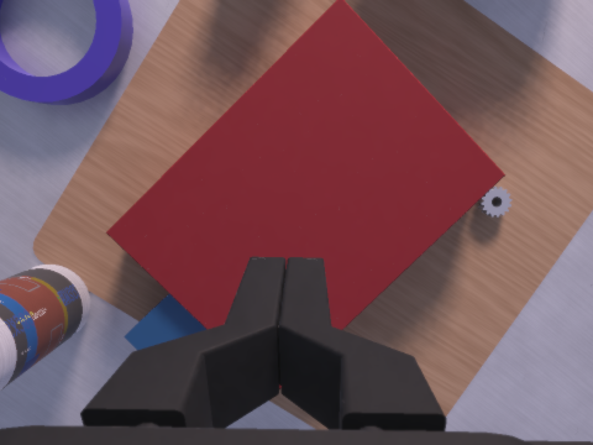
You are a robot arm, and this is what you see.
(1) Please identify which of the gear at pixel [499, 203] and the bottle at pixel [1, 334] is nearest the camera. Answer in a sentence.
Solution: Of the bottle at pixel [1, 334] and the gear at pixel [499, 203], the one nearer the lens is the bottle.
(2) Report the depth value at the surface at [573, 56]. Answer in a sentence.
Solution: Looking through the camera, the surface at [573, 56] is about 39.3 cm away.
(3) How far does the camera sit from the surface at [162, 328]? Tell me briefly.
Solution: The depth at the surface at [162, 328] is 37.8 cm.
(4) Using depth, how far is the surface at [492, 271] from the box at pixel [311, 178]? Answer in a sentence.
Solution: The vector from the surface at [492, 271] to the box at pixel [311, 178] has a length of 16.2 cm.
